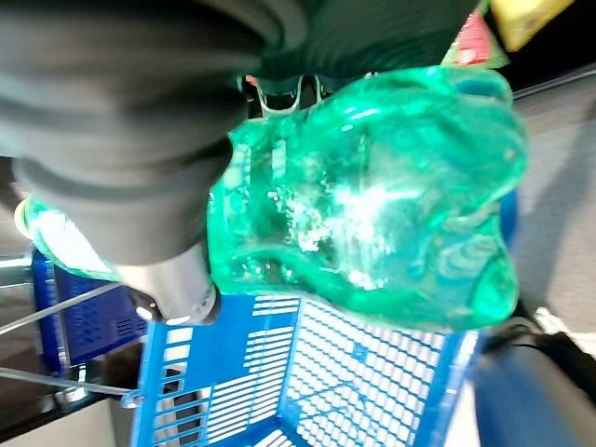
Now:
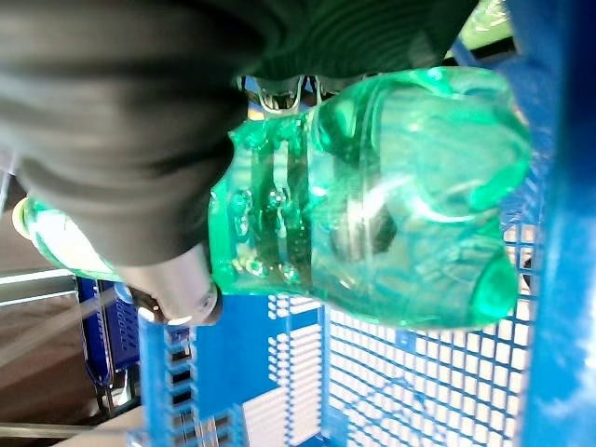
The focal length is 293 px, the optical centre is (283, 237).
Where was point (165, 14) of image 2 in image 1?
on the gripper
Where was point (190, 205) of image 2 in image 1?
on the gripper
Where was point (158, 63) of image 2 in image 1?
on the gripper
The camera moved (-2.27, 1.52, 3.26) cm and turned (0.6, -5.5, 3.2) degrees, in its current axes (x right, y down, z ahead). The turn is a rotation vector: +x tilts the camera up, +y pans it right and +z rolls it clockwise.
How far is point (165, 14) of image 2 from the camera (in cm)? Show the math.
Match in image 1: it moves with the camera, so can't triangulate
Depth by eye ~ 3.8 cm
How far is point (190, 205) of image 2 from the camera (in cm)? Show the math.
Match in image 1: it moves with the camera, so can't triangulate
Depth by eye ~ 6.4 cm
